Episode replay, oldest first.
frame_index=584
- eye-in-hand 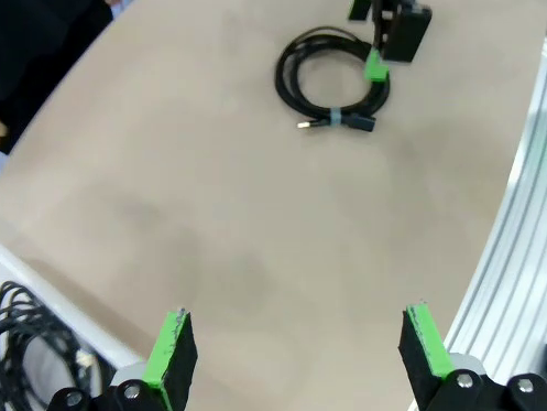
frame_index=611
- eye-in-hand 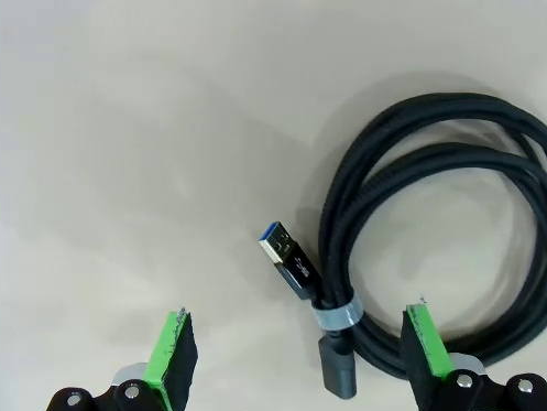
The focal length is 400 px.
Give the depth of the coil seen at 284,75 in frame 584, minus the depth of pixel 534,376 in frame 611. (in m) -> 0.398 metres.
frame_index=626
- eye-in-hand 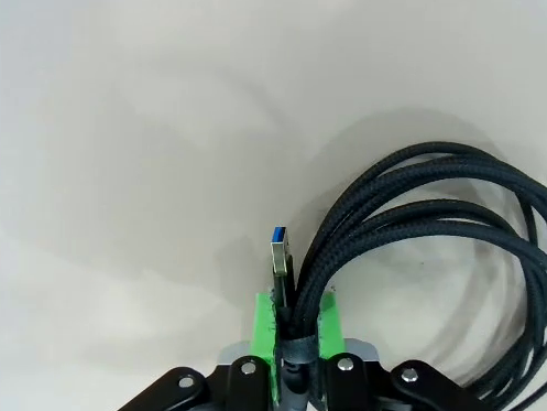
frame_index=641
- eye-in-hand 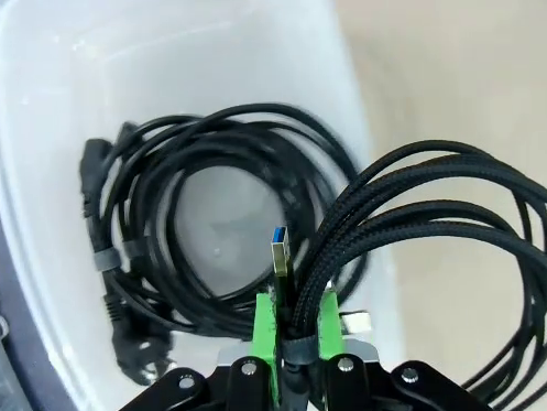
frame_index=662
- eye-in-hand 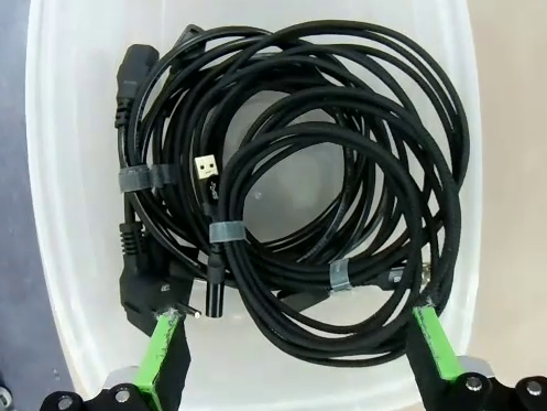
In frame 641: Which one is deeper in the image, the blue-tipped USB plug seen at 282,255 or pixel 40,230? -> Pixel 40,230.
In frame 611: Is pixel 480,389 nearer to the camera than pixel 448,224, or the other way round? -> Pixel 480,389.
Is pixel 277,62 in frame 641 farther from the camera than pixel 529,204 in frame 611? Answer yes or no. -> Yes.
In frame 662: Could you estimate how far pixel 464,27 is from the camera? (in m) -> About 0.171 metres.
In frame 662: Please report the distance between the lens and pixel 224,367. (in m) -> About 0.308 metres.
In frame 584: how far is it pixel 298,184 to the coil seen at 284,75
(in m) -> About 0.148 metres.
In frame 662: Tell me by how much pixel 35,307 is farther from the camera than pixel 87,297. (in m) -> About 0.953 metres.
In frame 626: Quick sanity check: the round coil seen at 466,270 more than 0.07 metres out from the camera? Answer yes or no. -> Yes.
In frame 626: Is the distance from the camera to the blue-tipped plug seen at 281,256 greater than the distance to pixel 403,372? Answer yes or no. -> Yes.
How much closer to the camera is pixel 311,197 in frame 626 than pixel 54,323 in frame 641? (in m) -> 0.059 metres.
